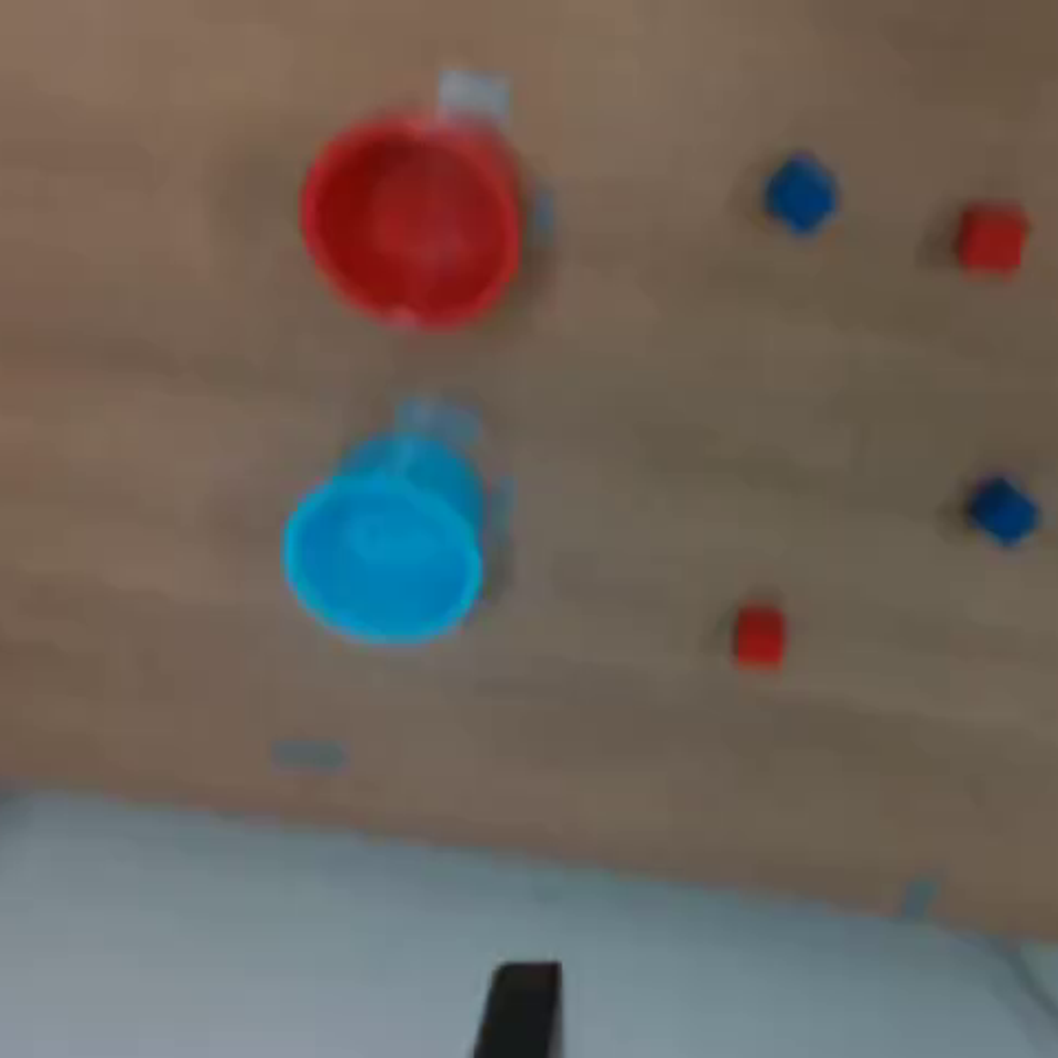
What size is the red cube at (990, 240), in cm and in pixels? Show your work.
Real size ≈ 3.1 cm
Edge pixels: (957, 240), (1026, 240)
Apparent size = 1026 - 957 = 69 px
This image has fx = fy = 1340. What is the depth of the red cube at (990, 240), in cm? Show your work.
Distance from the camera = focal length * real size / apparent size = 1340 * 3.1 / 69 = 60.2 cm
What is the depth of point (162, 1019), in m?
0.842
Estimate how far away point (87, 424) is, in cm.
72.6
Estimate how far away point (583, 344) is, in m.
0.695
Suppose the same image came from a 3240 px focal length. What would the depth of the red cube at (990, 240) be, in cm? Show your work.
Distance from the camera = focal length * real size / apparent size = 3240 * 3.1 / 69 = 145.6 cm
